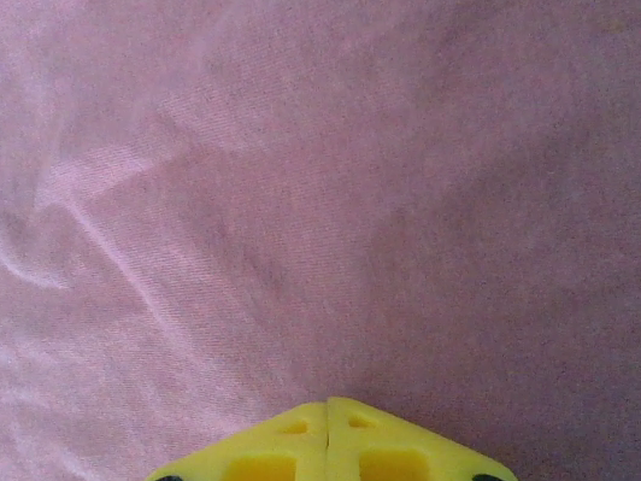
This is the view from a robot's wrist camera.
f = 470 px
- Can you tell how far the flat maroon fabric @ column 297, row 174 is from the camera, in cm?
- About 9.6 centimetres from the camera.
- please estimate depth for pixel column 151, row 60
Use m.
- 0.110 metres or so.
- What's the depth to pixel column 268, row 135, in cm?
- Its depth is about 9.8 centimetres.
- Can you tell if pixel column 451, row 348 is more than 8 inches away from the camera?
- No.
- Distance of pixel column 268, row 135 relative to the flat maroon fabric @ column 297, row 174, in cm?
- I get 1.0 centimetres.
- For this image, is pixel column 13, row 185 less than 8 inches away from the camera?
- Yes.
